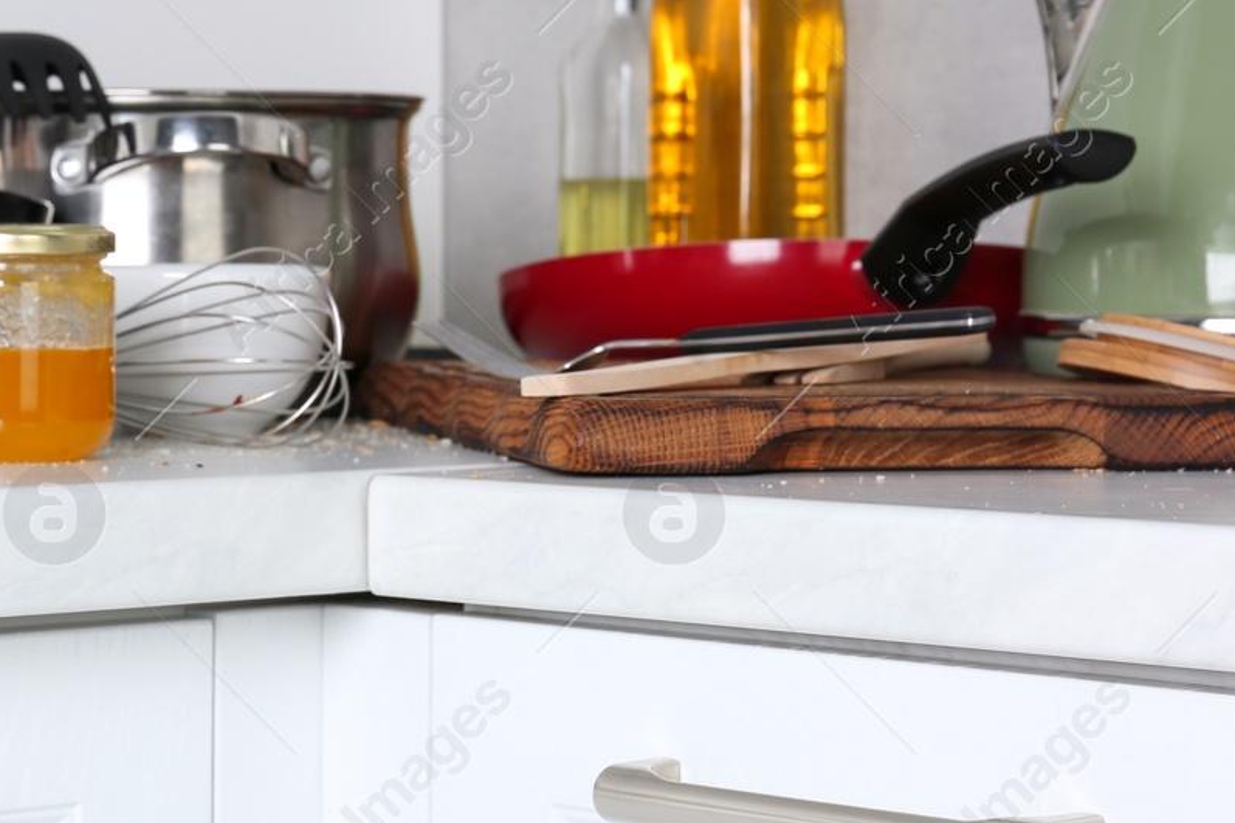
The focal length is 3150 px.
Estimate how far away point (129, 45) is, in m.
1.69
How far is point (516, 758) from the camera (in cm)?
108.7
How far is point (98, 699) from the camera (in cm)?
109.2
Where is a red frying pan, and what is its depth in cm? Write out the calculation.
Pixel: (808, 264)
Edges: (505, 324), (1130, 160)
Span in the image = sqrt((1130 - 505)**2 + (324 - 160)**2) = 646 px
Real span ~ 27.3 cm
Depth = focal length * real span / span in the image = 3150 * 27.3 / 646 = 133.1 cm
